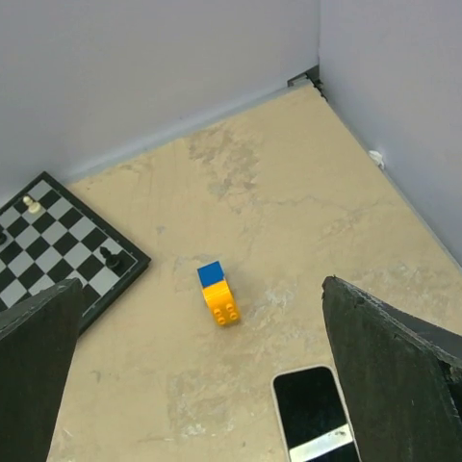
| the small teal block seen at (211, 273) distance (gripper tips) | 15.8 inches |
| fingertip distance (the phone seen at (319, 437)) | 14.7 inches |
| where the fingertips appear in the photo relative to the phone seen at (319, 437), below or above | above |
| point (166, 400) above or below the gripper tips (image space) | below |
